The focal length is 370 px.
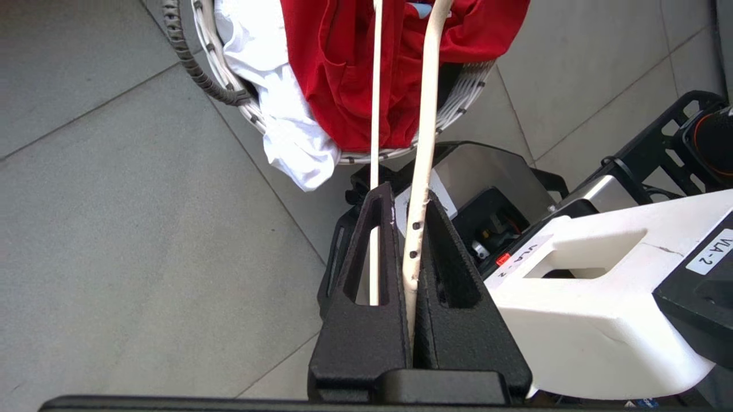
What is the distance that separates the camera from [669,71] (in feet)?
3.777

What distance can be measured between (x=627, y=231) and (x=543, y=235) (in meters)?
0.145

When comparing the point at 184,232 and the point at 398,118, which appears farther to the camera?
the point at 184,232

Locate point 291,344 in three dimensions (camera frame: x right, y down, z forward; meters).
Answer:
(-0.175, 0.304, 0.842)

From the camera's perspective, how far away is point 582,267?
402mm

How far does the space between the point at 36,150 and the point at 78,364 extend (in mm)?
390

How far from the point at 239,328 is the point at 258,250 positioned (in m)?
0.174

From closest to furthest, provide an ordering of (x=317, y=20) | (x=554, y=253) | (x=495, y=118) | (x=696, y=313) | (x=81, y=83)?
(x=696, y=313), (x=317, y=20), (x=554, y=253), (x=81, y=83), (x=495, y=118)

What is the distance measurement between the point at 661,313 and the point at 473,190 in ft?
1.369

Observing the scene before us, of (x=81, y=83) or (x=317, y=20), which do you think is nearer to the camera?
(x=317, y=20)

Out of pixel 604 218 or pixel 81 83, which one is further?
pixel 81 83

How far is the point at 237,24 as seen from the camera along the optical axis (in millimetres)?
386

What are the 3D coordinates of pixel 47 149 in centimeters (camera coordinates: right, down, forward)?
(-52.2, -9.8, 60.3)

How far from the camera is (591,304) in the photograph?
0.263 meters

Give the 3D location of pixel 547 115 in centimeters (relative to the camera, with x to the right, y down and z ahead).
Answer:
(47.2, -25.0, 98.9)

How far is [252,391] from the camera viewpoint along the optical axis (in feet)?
2.712

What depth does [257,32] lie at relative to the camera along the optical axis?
0.389 m

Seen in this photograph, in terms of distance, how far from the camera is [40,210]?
2.015 ft

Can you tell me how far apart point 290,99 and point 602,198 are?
1.459 feet

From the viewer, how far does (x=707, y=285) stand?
8.47 inches

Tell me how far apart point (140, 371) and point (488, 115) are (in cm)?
94.1

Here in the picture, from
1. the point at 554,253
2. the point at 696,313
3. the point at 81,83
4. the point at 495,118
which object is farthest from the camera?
the point at 495,118

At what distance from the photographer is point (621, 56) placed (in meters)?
1.053
